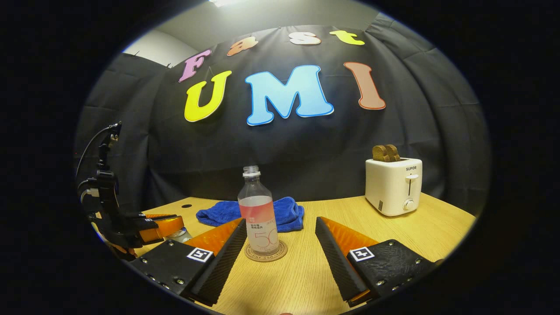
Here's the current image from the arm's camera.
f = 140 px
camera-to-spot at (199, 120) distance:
62.3 cm
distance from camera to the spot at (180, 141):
66.3 cm
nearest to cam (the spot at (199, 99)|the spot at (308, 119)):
the spot at (308, 119)
